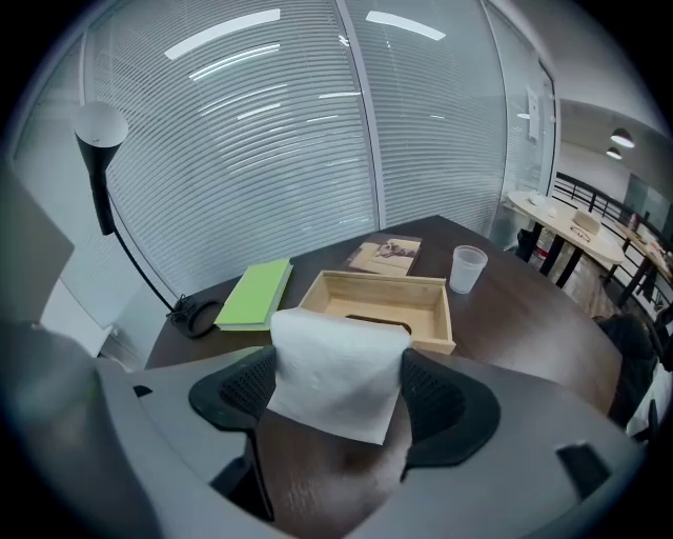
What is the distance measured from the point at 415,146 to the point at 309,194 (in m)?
0.474

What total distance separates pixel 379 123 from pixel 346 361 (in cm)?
68.4

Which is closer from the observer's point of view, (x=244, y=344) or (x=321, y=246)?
(x=244, y=344)

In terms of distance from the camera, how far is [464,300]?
26.5 centimetres

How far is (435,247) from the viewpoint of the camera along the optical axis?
16.25 inches

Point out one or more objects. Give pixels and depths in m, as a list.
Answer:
- tissue (339, 370): 0.079 m
- holder (433, 317): 0.249 m

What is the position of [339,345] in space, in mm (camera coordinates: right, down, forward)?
(1, 40, 78)

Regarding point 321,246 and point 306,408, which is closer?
point 306,408

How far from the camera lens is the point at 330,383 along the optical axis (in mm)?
81

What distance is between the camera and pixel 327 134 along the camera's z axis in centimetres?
43.1

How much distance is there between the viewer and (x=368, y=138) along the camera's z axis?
0.462 m

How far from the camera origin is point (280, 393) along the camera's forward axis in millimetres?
92

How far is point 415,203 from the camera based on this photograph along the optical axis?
66.0 centimetres

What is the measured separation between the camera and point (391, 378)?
7.6cm

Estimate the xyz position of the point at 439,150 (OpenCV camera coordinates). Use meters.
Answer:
(0.449, -0.528, 0.530)

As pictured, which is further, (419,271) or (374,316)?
(419,271)

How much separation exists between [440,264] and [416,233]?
0.570 ft

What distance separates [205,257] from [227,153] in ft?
1.313
